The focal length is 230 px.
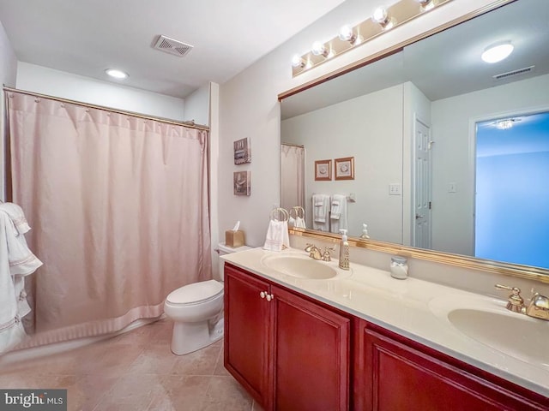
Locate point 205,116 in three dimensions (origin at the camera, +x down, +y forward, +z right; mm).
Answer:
(-960, 2482, -747)

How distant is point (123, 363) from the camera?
1.66 m

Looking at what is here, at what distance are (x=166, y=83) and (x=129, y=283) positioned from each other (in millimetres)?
2017

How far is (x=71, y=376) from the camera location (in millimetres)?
1534

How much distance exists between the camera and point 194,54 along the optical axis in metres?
1.89

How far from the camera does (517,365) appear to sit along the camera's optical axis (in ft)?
1.78

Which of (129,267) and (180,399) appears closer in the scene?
(180,399)

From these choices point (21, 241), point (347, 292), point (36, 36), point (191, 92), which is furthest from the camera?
point (191, 92)

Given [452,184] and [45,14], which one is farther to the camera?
[45,14]

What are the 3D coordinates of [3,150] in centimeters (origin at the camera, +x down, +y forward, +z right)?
(-38, 156, -184)

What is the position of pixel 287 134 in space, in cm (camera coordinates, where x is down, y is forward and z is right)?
(-53, 172, 10)

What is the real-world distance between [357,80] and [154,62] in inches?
68.5

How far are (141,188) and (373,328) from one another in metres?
2.10

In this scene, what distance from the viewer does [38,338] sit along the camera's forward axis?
1.67 m

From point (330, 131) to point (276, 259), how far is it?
896 mm

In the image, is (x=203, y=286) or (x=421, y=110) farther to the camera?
(x=203, y=286)

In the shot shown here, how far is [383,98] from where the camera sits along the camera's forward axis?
4.10 feet

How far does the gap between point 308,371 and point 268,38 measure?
2.07 metres

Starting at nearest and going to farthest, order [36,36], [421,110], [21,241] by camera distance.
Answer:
[421,110]
[21,241]
[36,36]

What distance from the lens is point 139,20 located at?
1511 mm

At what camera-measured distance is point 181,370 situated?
1597 millimetres

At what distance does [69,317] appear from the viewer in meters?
1.78

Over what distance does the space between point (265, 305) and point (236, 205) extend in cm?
124
